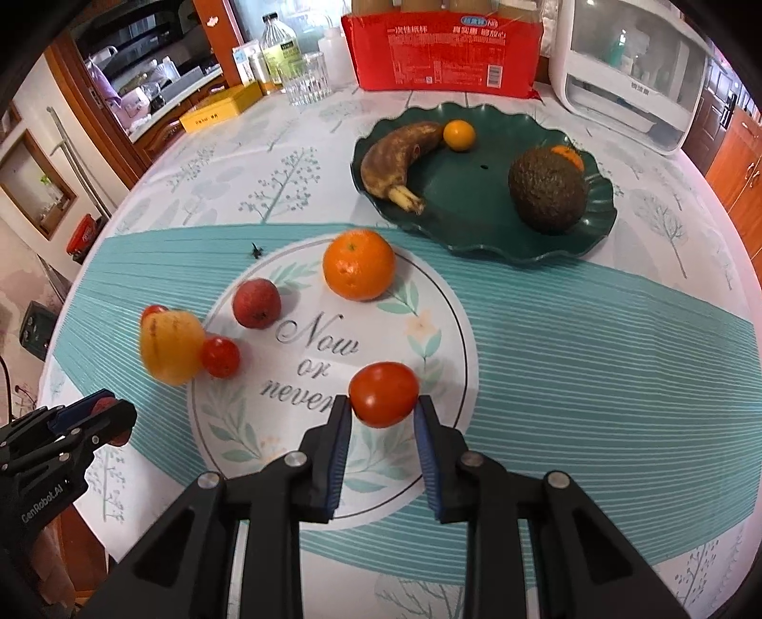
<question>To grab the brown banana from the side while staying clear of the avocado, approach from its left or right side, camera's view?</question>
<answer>left</answer>
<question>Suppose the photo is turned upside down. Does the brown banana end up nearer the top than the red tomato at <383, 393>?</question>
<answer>no</answer>
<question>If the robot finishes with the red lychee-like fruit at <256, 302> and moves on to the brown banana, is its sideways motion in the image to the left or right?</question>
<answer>right</answer>
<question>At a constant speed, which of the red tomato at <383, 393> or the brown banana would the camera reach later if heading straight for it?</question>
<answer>the brown banana</answer>
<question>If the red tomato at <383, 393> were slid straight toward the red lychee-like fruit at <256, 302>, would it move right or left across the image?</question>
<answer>left</answer>
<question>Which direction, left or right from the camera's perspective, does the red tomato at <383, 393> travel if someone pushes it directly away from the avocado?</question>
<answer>left</answer>
